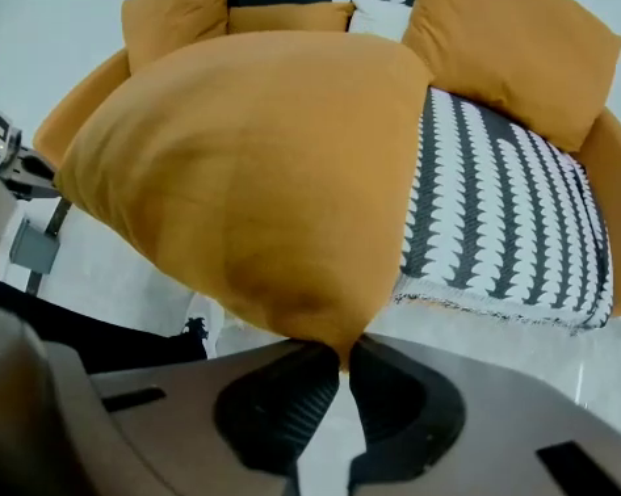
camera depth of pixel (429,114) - 261 millimeters
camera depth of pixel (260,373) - 70 millimeters
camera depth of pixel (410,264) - 206 millimeters
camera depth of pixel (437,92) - 290 millimeters
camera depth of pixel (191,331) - 544 millimeters
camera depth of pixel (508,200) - 197 millimeters
